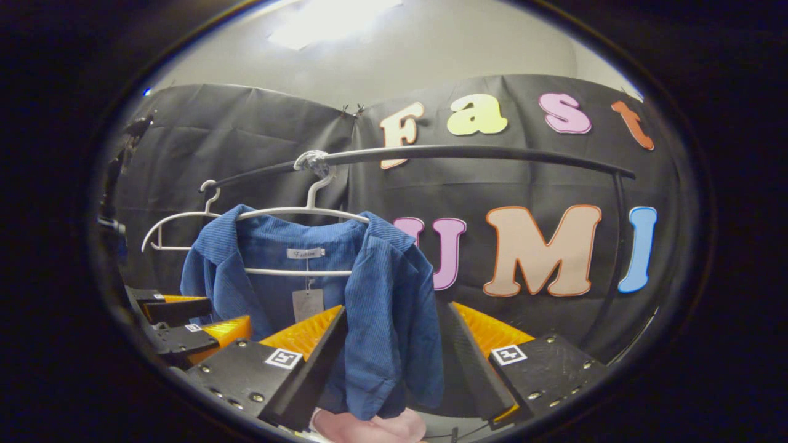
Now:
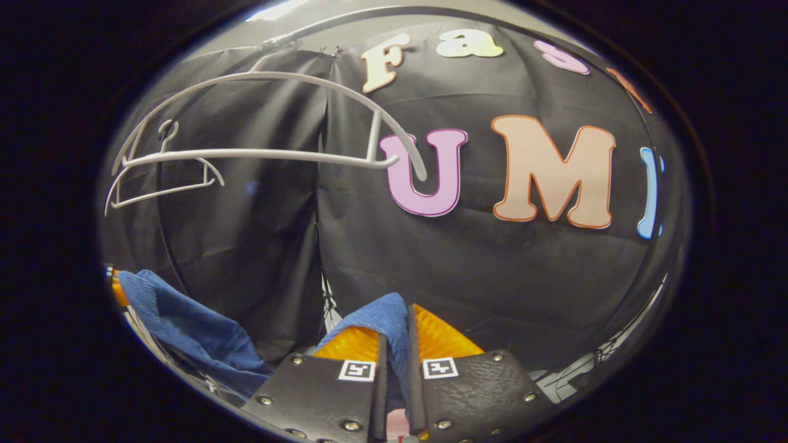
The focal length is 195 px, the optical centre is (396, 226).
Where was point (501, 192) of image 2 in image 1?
[491, 273]
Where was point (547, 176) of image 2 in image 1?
[531, 260]
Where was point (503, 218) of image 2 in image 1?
[491, 294]
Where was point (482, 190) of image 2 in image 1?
[476, 271]
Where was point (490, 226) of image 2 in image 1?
[481, 298]
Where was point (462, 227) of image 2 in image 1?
[458, 299]
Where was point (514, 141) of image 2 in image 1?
[503, 232]
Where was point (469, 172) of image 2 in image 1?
[466, 256]
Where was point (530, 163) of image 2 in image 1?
[516, 250]
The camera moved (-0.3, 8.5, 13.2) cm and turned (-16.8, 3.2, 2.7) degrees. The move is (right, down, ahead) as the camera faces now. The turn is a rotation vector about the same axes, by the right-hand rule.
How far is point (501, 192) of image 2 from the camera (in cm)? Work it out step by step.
Same point in image 1: (491, 273)
Lens distortion: too large to triangulate
Estimated depth ≈ 43.6 cm
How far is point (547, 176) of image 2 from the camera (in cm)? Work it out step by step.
Same point in image 1: (531, 260)
Lens distortion: too large to triangulate
Estimated depth ≈ 34.8 cm
